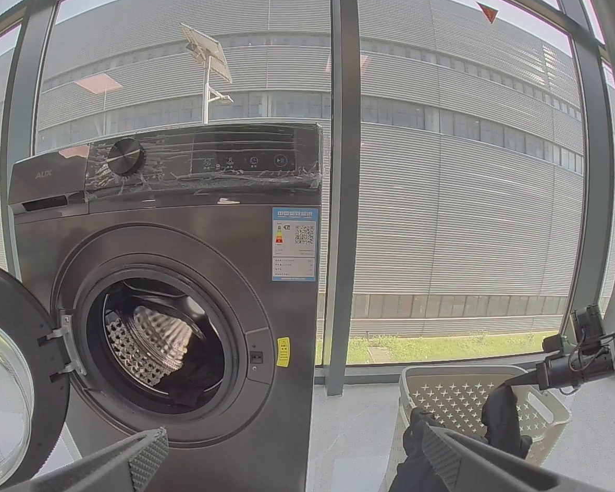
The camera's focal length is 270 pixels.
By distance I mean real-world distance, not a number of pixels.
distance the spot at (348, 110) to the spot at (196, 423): 1001 mm
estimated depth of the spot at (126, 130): 950 mm
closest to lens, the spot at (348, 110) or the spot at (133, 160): the spot at (133, 160)
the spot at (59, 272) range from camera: 381 mm
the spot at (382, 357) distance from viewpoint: 1132 mm
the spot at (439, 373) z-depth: 608 mm
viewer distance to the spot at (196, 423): 430 mm
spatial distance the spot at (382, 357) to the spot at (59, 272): 1188 mm
